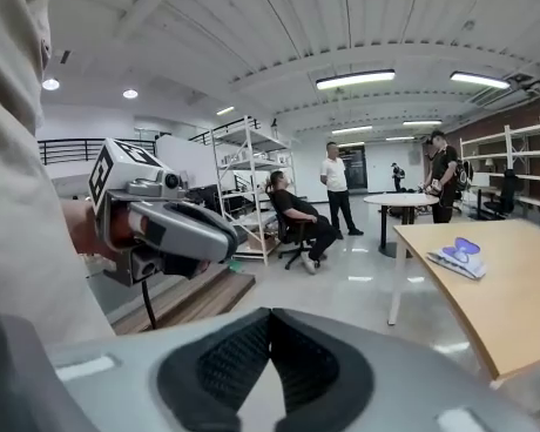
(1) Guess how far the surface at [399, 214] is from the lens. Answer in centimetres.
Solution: 384.0
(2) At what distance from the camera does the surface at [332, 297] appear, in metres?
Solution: 1.591
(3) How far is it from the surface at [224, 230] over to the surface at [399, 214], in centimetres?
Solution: 494.1
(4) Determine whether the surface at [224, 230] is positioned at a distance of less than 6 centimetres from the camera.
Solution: nope
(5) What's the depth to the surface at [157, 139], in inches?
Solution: 278.6
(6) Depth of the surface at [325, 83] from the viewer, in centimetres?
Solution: 234.4
